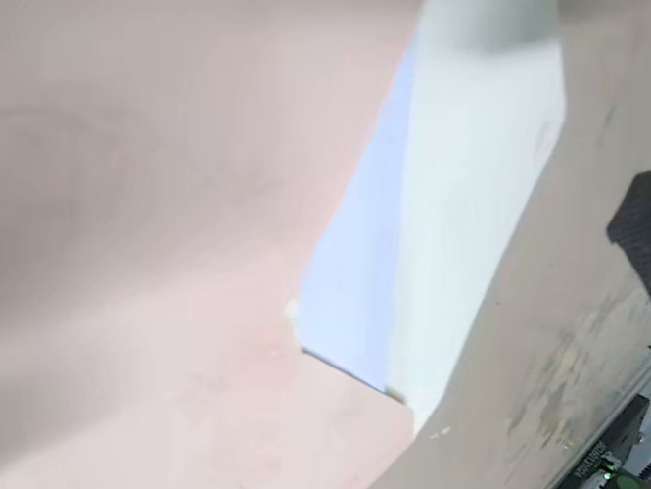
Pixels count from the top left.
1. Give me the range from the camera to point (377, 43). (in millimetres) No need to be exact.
133
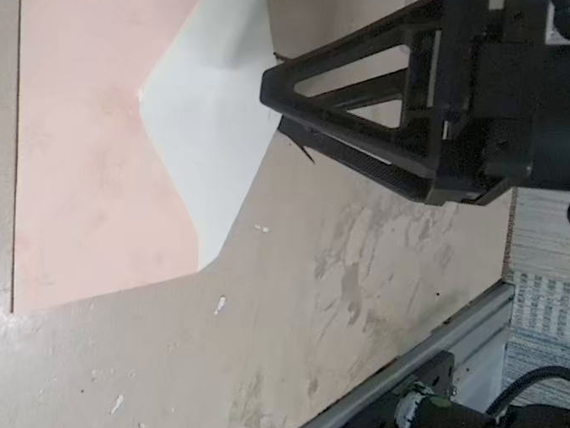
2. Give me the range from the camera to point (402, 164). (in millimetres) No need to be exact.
255
